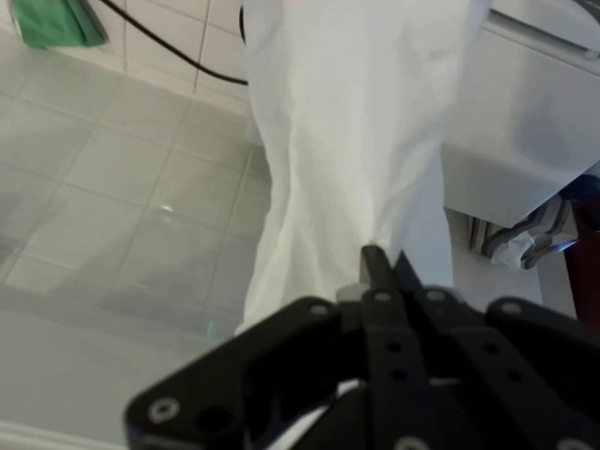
Comparing how far the towel near 351,137 and pixel 226,195 are from the camera, the nearer is the towel near 351,137.
Of pixel 200,369 and pixel 232,59, the one in front from the camera's view is pixel 200,369.
The camera sees pixel 418,49 at a depth of 16 centimetres.
